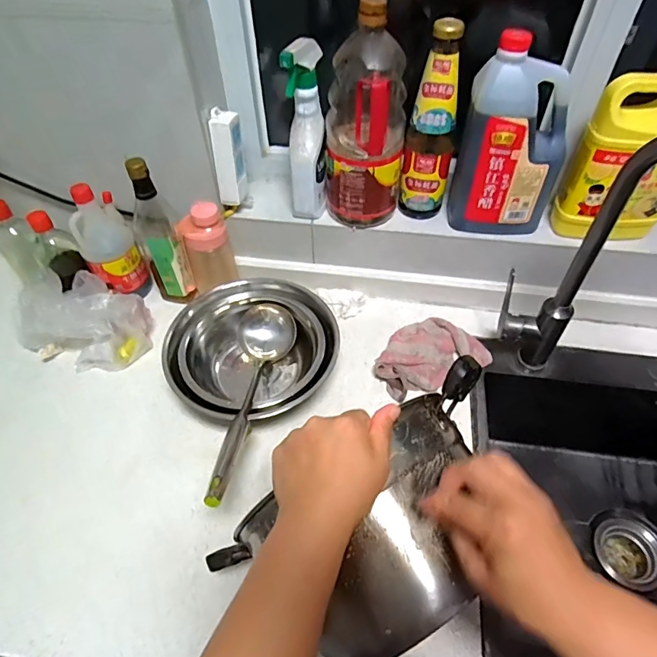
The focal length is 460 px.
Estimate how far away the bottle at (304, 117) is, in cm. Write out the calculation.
Endpoints: (300, 37), (305, 219)
Physical size ≈ 26.8 cm
Size in pixels = √((305 - 300)² + (219 - 37)²) = 182 px
Distance from the camera = focal length · physical size / size in pixels = 460 · 26.8 / 182 = 67.7 cm
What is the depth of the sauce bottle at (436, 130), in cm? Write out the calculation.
Endpoints: (444, 17), (421, 219)
Physical size ≈ 29.3 cm
Size in pixels = √((444 - 421)² + (219 - 17)²) = 203 px
Distance from the camera = focal length · physical size / size in pixels = 460 · 29.3 / 203 = 66.4 cm
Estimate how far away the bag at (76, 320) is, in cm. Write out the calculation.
Endpoints: (16, 320), (153, 320)
Physical size ≈ 21.6 cm
Size in pixels = 153 - 16 = 137 px
Distance from the camera = focal length · physical size / size in pixels = 460 · 21.6 / 137 = 72.5 cm
